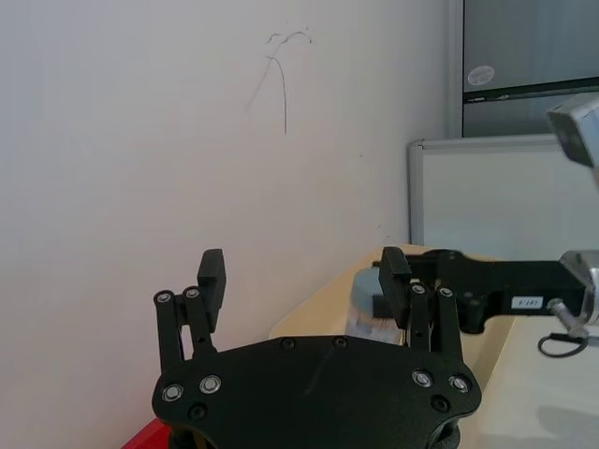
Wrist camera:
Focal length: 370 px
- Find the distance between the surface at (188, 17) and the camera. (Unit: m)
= 0.401
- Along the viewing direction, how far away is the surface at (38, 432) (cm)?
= 32.7
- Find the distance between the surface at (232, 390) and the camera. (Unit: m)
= 0.113
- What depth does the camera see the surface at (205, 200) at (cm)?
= 45.7
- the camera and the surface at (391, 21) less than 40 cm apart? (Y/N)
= N
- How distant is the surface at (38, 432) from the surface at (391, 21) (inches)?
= 34.9
